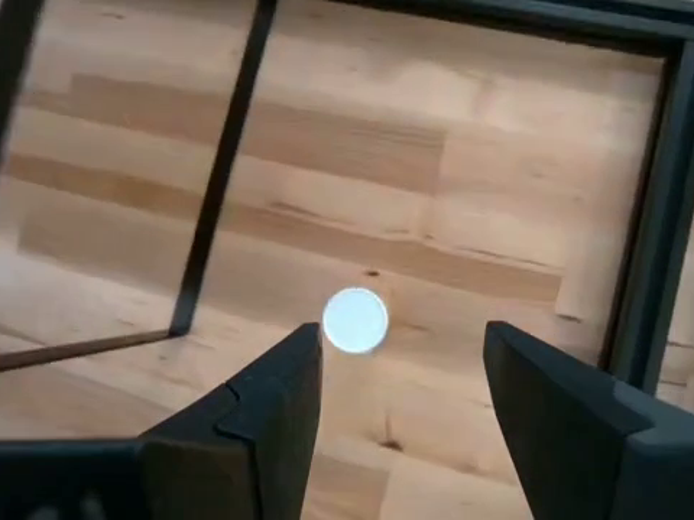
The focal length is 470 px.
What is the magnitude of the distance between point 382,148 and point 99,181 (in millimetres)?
168

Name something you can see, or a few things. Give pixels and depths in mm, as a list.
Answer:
- white-capped bottle (356, 318): 188 mm

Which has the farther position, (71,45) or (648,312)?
(71,45)

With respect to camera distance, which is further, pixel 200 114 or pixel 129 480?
pixel 200 114

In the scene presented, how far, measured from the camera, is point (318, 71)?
26.6 cm

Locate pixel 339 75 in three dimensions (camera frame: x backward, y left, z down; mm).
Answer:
(-265, 4, -104)

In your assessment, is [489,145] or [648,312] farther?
[489,145]

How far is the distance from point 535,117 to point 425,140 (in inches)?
2.35

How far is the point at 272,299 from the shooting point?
0.260m

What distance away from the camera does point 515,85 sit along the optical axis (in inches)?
9.83

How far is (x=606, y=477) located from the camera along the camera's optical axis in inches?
2.40

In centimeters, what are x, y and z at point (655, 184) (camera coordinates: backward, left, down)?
(-22.0, -15.0, -3.7)

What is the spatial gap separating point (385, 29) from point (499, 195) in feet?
0.374

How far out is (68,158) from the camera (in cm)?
28.4

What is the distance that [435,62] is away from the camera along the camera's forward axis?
25.7cm

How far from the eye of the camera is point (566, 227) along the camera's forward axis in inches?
9.46

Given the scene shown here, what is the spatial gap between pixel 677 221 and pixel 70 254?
0.326 metres

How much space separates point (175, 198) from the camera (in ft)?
0.894
